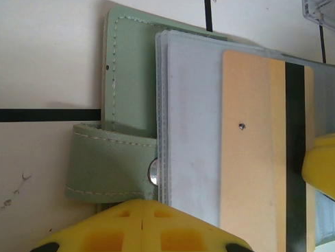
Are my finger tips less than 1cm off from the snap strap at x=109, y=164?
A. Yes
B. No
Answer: B. No
